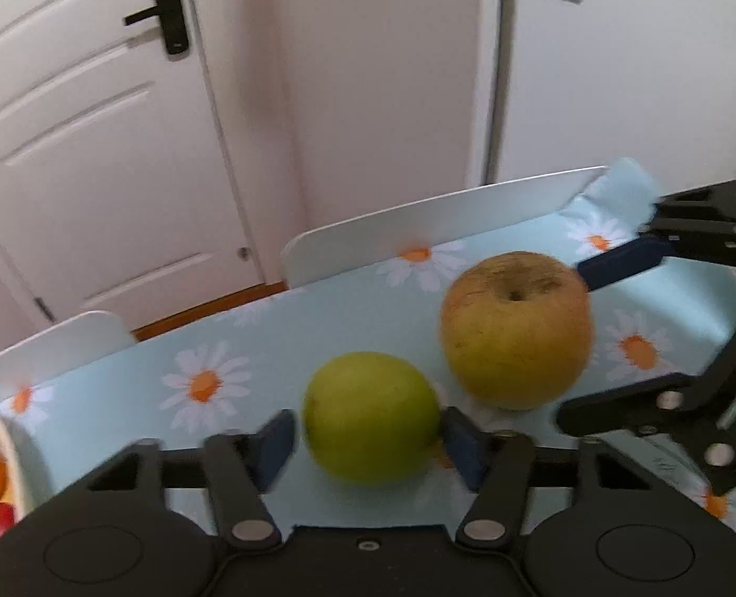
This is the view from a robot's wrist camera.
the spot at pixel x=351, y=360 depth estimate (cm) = 14.5
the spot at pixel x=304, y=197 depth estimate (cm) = 118.5
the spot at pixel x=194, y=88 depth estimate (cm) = 82.2
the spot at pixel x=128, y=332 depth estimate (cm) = 20.6
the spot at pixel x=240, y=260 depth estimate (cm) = 125.4
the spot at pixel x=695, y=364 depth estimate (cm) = 18.4
